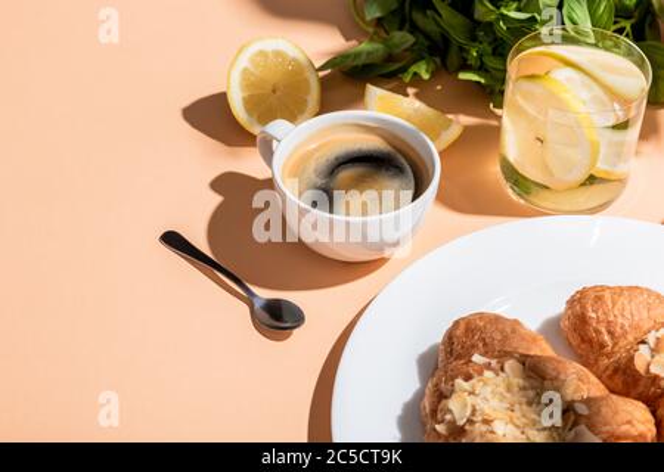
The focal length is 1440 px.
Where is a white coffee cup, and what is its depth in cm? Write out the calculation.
Position in the image: (347, 226)
Endpoints: (257, 143), (419, 224)
Span in the image = sqrt((419 - 257)**2 + (224 - 143)**2) = 181 px
Real span ~ 10.3 cm
Distance from the camera = focal length * real span / span in the image = 1440 * 10.3 / 181 = 81.9 cm
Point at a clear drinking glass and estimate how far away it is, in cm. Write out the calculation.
Position in the image: (571, 117)
Endpoints: (554, 211), (590, 28)
Span in the image = sqrt((590 - 554)**2 + (211 - 28)**2) = 187 px
Real span ~ 11.0 cm
Distance from the camera = focal length * real span / span in the image = 1440 * 11.0 / 187 = 84.7 cm
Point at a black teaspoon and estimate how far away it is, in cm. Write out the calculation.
Position in the image: (258, 304)
Endpoints: (164, 233), (298, 326)
Span in the image = sqrt((298 - 164)**2 + (326 - 233)**2) = 163 px
Real span ~ 9.3 cm
Distance from the camera = focal length * real span / span in the image = 1440 * 9.3 / 163 = 82.2 cm
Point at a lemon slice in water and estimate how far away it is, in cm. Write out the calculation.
Position in the image: (549, 133)
Endpoints: (523, 77), (576, 186)
Span in the image = sqrt((576 - 523)**2 + (186 - 77)**2) = 121 px
Real span ~ 7.1 cm
Distance from the camera = focal length * real span / span in the image = 1440 * 7.1 / 121 = 84.5 cm
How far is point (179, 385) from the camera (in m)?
0.795
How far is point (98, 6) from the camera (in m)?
1.027
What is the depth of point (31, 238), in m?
0.869
